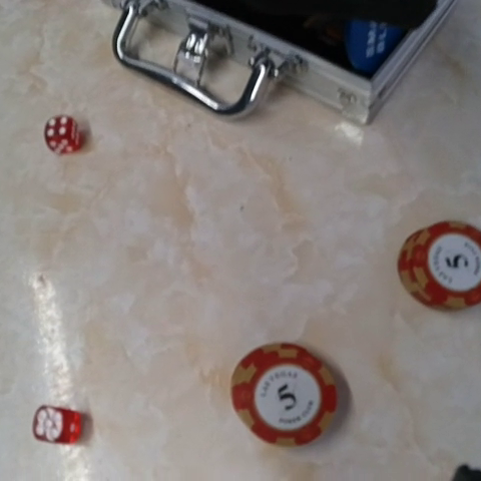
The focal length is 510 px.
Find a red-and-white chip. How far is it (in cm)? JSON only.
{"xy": [285, 391], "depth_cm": 20.1}
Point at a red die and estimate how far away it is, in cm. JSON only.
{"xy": [55, 425], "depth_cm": 20.4}
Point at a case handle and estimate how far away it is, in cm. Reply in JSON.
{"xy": [265, 72], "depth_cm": 25.4}
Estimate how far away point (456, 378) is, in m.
0.205
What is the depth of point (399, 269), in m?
0.225
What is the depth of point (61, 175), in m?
0.274
